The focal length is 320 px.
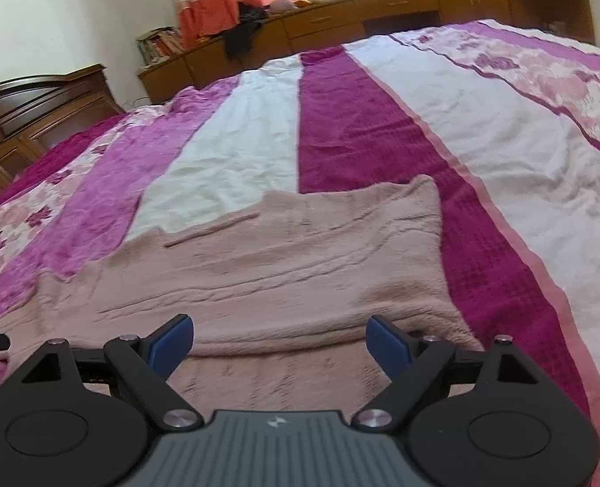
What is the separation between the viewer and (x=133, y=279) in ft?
1.144

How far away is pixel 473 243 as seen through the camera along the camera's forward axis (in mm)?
229

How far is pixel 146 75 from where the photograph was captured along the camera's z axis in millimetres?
2147

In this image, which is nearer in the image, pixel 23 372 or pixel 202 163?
pixel 23 372

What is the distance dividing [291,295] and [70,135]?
5.274 feet

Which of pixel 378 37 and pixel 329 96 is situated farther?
pixel 378 37

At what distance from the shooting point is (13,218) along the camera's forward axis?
662 millimetres

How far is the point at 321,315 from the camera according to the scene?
0.212 metres

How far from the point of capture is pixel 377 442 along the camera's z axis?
4.9 cm

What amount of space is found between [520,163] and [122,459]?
0.375 meters

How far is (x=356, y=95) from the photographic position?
612 millimetres

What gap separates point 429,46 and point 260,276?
3.060 feet

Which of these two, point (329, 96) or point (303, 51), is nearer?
point (329, 96)

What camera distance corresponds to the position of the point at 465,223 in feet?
0.812

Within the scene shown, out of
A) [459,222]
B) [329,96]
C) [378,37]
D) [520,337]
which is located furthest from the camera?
[378,37]

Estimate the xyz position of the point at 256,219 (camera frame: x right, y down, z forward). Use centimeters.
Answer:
(-4.9, -2.7, 36.4)

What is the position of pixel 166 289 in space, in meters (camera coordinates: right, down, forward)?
(-0.133, 0.047, 0.307)

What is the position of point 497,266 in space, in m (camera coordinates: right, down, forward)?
(0.140, 0.016, 0.203)

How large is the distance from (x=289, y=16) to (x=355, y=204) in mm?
2194

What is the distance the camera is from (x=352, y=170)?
1.307 ft

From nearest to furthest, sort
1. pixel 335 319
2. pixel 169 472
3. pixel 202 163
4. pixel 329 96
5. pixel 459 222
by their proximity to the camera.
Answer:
pixel 169 472, pixel 335 319, pixel 459 222, pixel 202 163, pixel 329 96

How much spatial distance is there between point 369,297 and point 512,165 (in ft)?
0.735

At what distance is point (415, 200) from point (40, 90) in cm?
183.4
